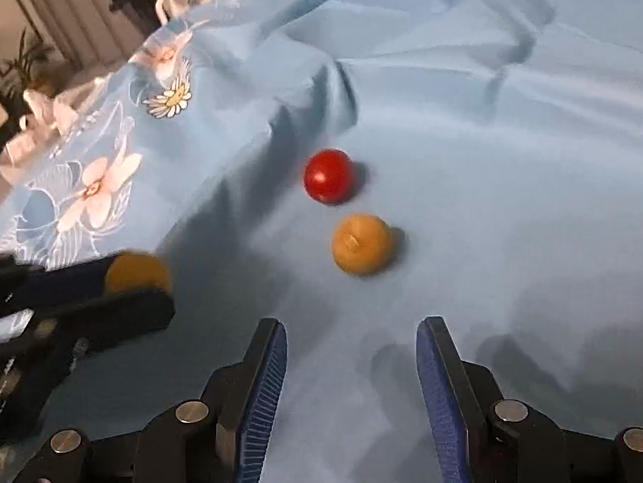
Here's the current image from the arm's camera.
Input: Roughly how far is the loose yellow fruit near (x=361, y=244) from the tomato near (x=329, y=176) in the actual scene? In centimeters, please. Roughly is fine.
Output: approximately 5 cm
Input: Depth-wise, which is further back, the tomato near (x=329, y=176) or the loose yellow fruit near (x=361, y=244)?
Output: the tomato
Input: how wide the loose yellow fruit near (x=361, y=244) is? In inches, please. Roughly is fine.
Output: approximately 1 in
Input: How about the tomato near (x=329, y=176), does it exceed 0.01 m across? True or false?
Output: true
